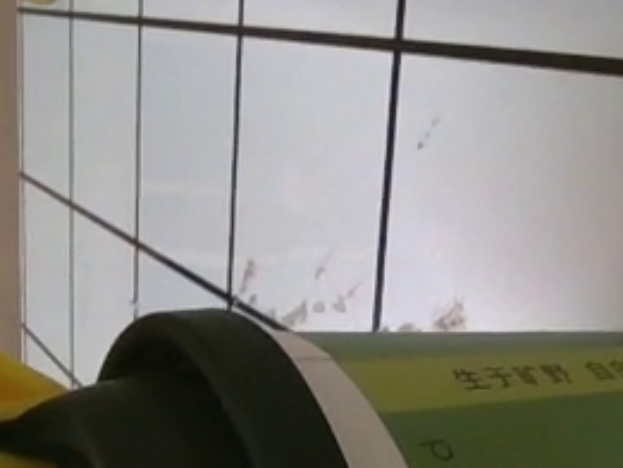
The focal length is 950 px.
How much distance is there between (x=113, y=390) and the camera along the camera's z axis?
0.118m

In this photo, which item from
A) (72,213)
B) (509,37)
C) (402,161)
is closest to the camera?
(509,37)

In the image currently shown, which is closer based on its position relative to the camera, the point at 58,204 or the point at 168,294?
the point at 168,294

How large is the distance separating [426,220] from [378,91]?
1.68 inches

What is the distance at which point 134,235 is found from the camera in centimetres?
45.8

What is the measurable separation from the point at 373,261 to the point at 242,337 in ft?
0.567

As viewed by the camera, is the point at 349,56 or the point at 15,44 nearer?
the point at 349,56

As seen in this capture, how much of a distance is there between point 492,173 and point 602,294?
0.046m

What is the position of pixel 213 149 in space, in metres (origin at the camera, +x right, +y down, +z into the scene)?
(-0.036, -0.032, 0.376)

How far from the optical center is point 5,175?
69.3 centimetres

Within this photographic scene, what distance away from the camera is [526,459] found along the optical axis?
0.111 m

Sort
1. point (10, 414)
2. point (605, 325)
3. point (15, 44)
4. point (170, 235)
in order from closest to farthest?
point (10, 414) → point (605, 325) → point (170, 235) → point (15, 44)

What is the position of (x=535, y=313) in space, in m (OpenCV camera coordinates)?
(0.054, 0.019, 0.222)

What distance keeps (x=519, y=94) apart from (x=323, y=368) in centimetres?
13.3

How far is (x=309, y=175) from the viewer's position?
31.4cm

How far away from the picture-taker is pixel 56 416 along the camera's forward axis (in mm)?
119

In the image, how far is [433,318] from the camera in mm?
259

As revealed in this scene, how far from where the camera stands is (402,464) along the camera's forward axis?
4.02 inches

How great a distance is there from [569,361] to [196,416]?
0.185 feet

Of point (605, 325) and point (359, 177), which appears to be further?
point (359, 177)

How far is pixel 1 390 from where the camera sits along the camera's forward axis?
0.133 meters

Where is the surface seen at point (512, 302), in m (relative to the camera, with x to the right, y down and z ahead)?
(0.050, 0.017, 0.229)

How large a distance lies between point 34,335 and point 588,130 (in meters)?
0.497
